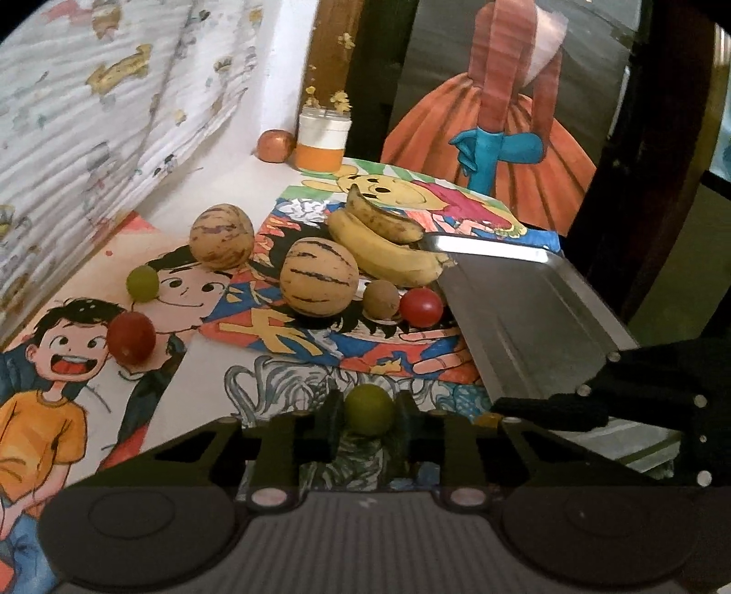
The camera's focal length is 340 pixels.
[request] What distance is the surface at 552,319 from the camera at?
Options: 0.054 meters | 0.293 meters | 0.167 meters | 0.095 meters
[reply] 0.293 meters
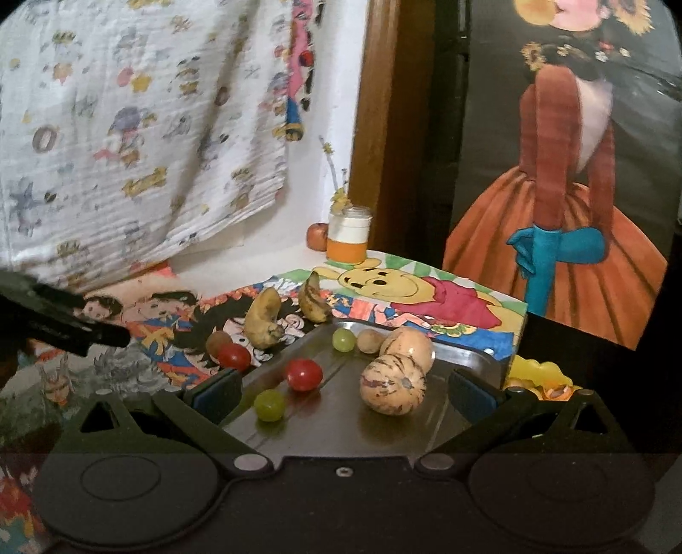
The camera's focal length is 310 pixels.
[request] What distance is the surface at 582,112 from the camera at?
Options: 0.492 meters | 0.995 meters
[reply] 0.492 meters
